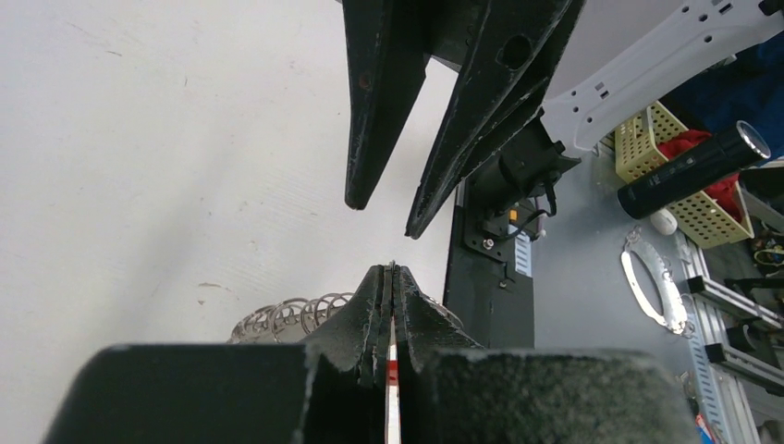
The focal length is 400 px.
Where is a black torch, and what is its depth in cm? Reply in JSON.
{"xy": [733, 150], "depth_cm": 60.6}
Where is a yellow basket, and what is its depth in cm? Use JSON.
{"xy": [709, 226], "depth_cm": 78.7}
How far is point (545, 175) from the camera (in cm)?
48.7
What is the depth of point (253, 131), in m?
0.444
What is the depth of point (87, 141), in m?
0.357
